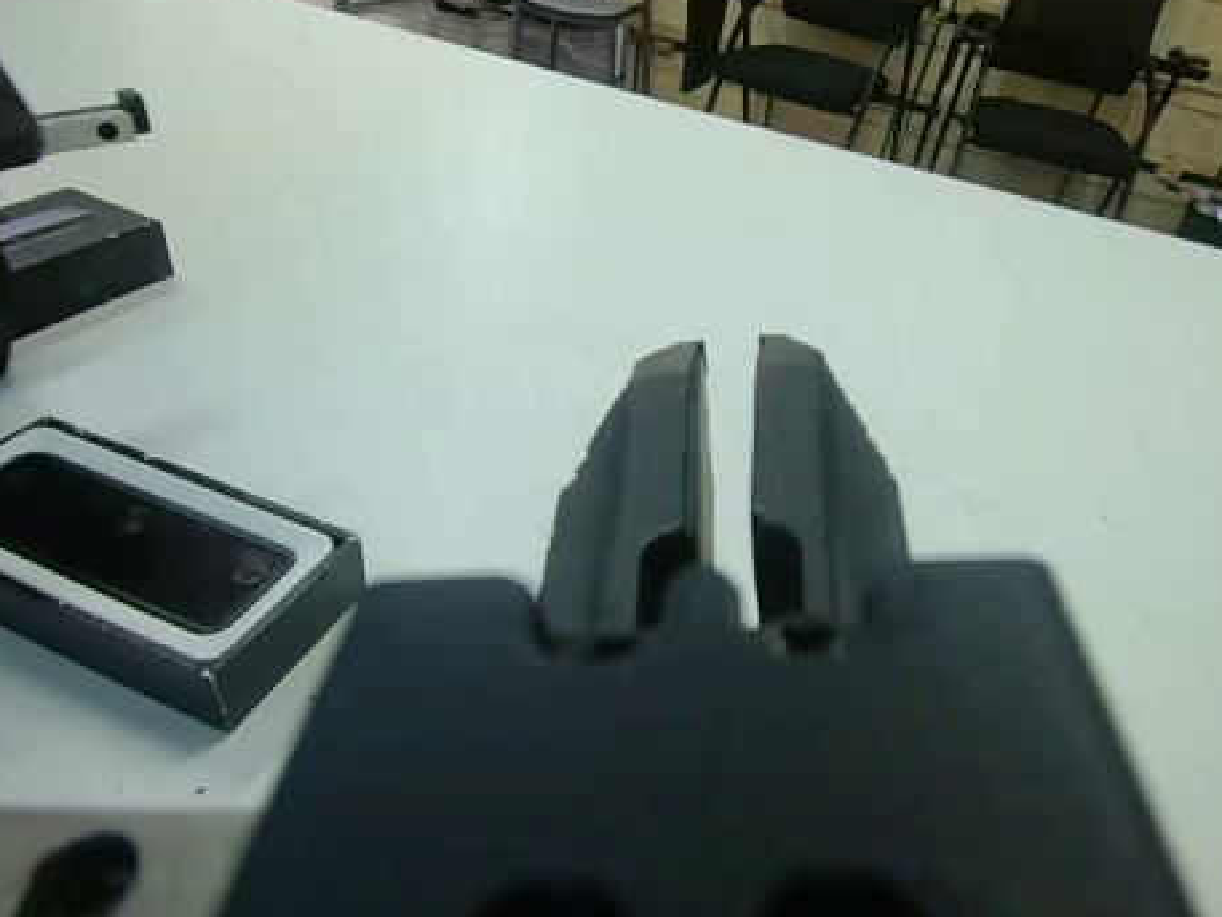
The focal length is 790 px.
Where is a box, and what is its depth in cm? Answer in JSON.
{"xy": [209, 677], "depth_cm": 17.7}
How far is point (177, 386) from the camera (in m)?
0.284
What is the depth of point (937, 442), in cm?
33.7
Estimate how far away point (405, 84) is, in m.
0.635
